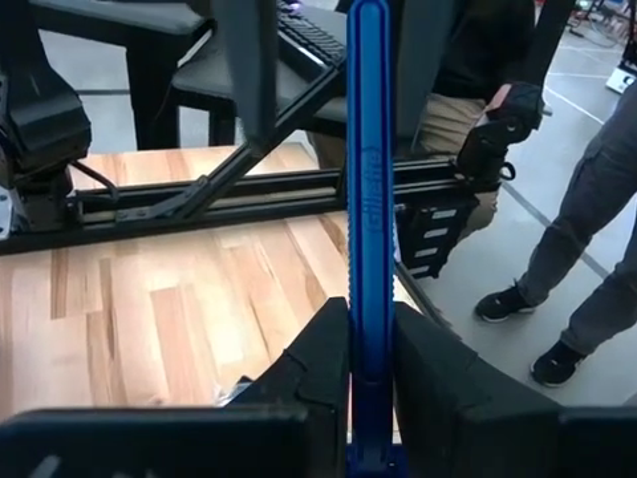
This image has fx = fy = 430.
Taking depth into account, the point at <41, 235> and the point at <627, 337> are two thousand thirteen millimetres apart.
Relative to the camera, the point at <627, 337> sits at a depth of one thousand six hundred eighty-nine millimetres.
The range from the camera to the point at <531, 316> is one thousand six hundred sixty-five millimetres.
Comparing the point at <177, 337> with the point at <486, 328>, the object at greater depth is the point at <486, 328>.
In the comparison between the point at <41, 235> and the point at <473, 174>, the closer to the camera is the point at <41, 235>.
